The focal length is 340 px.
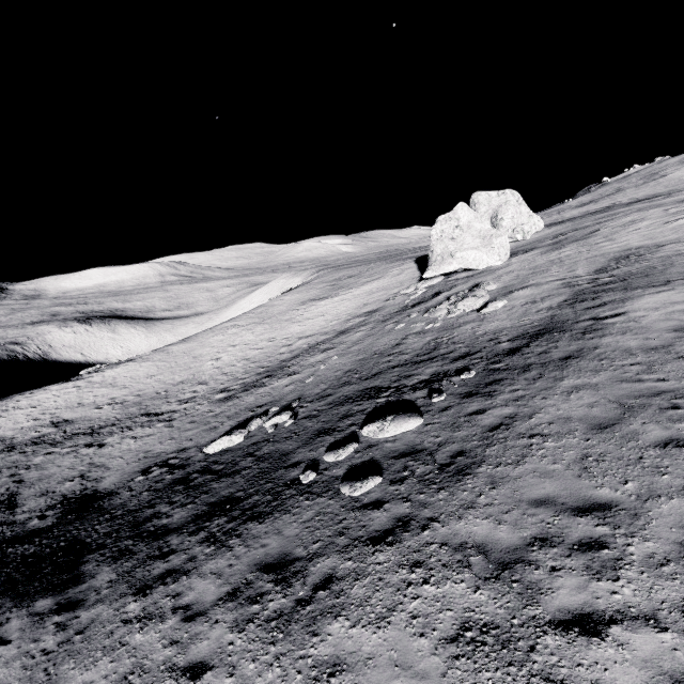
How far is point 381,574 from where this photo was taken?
598 cm

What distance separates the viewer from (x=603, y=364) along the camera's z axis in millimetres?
9750

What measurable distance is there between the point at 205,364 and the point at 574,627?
37251 mm

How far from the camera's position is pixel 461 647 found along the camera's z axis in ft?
14.9

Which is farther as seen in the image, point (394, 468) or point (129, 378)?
point (129, 378)

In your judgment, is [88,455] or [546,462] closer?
[546,462]

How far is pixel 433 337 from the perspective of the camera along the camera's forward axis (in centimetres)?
1839

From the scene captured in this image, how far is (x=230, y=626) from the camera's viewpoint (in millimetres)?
6207

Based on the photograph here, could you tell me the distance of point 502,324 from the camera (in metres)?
15.9

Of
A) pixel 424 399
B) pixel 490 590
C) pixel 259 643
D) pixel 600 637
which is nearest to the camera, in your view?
pixel 600 637

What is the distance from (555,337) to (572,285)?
21.0ft

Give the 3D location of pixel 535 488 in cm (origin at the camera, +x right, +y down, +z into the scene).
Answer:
(369, 280, 651)

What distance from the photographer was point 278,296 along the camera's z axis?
189 ft

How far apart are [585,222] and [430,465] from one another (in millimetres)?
36791

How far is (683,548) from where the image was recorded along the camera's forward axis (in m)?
4.70

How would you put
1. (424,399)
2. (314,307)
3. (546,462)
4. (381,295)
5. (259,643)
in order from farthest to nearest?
(314,307) → (381,295) → (424,399) → (546,462) → (259,643)

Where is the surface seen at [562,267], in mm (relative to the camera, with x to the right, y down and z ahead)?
(13350, -4493, 20688)

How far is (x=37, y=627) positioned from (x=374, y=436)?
9609mm

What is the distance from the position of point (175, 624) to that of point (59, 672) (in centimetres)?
253

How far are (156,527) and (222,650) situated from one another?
6399 millimetres

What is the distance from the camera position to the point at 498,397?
1026 cm

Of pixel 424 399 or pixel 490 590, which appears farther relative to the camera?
pixel 424 399

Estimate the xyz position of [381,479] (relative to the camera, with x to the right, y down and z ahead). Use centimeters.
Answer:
(97, 341, 849)
